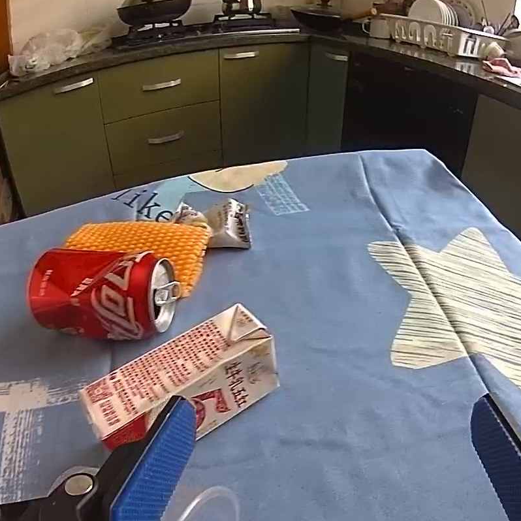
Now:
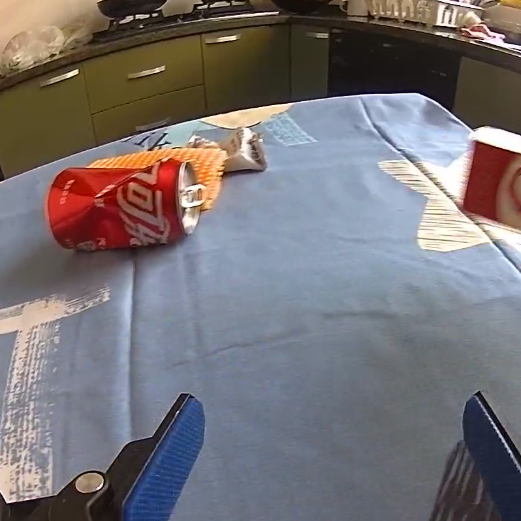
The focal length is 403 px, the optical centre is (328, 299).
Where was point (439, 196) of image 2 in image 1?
[423, 293]
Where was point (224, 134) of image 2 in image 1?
[214, 200]
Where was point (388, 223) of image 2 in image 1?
[364, 329]
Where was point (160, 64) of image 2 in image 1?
[176, 78]
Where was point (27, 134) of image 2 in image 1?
[40, 140]
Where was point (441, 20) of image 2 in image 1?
[463, 49]
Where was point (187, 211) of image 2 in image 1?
[162, 308]
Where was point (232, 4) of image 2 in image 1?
[254, 18]
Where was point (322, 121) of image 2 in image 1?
[317, 186]
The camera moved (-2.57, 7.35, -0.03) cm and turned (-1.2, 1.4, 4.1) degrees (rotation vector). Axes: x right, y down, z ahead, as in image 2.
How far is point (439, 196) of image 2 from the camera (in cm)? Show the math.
Same point in image 1: (423, 293)
Lens distortion: too large to triangulate
Depth by eye ≈ 34.2 cm
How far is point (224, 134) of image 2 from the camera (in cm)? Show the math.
Same point in image 1: (214, 200)
Lens distortion: too large to triangulate
Depth by eye ≈ 40.2 cm
